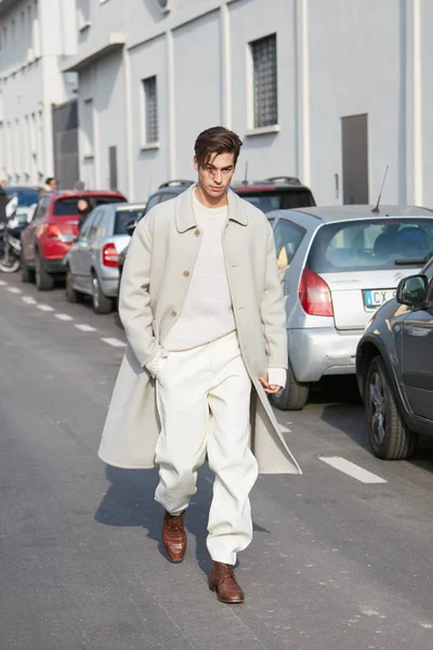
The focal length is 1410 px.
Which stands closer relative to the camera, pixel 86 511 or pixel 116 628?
pixel 116 628

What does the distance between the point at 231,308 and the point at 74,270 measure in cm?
1522

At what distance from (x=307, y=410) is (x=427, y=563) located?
467 centimetres

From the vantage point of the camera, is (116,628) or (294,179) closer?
(116,628)

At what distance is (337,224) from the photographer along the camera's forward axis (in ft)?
34.6

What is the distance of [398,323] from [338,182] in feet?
40.9

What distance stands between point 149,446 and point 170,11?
2451cm

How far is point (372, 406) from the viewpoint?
907cm

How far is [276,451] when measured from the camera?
5.92 m

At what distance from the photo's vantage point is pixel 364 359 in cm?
925

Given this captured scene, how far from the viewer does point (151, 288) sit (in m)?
5.83

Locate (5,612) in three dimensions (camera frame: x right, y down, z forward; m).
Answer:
(-0.81, 1.11, 5.45)

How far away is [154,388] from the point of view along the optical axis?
5.95 metres

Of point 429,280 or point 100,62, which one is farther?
point 100,62

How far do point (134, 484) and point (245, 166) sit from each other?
1794 centimetres

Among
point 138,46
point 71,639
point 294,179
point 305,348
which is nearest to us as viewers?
point 71,639

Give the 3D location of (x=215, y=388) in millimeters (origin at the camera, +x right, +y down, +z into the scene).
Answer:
(-2, 258, 5746)

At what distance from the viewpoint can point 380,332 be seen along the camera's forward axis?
29.1 feet

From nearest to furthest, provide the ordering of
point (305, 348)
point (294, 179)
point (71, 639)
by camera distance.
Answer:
1. point (71, 639)
2. point (305, 348)
3. point (294, 179)

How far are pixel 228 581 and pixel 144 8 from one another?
2743cm

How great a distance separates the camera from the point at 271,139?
23.7 meters

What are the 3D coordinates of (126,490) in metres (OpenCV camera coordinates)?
(-0.50, 0.91, 7.79)

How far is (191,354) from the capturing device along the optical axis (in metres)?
5.72
